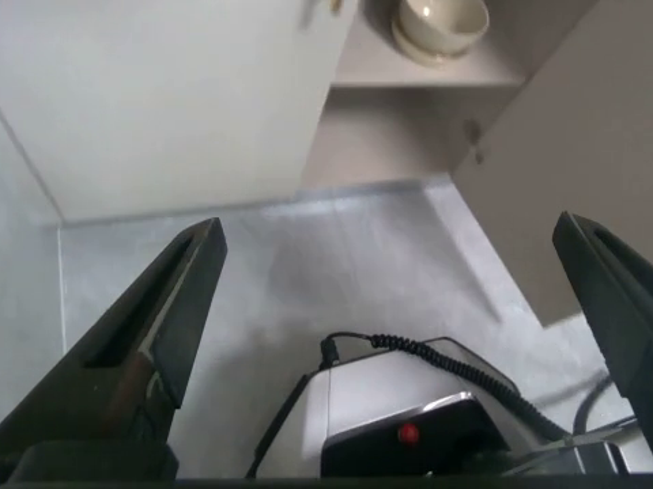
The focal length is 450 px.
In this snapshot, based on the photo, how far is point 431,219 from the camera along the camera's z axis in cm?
108.9

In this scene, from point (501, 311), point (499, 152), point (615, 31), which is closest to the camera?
point (615, 31)

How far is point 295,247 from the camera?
969 mm

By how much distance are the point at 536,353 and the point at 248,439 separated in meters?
0.676

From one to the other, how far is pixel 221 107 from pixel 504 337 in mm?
818

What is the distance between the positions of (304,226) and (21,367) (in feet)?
1.883

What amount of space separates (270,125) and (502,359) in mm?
747

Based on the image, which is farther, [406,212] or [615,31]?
[406,212]

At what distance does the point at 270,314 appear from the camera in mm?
893

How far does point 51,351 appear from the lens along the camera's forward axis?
0.645 m

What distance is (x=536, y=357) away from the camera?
1004 mm

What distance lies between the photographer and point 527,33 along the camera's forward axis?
25.57 inches

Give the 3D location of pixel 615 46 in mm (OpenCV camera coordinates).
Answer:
(370, -254, 540)

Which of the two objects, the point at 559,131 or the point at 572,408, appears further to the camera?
the point at 572,408

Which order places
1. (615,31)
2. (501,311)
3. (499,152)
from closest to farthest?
(615,31), (499,152), (501,311)

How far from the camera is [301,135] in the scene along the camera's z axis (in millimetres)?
611

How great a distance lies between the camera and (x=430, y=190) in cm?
109.4

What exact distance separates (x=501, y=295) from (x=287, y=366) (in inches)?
21.82

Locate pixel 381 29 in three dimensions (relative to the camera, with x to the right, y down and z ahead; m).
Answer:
(0.075, -0.290, 0.595)

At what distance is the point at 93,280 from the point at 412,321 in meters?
0.634

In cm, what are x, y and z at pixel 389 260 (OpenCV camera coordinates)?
(14.7, 3.6, 101.9)

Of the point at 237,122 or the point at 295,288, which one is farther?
the point at 295,288

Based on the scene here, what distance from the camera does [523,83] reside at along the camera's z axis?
666 millimetres
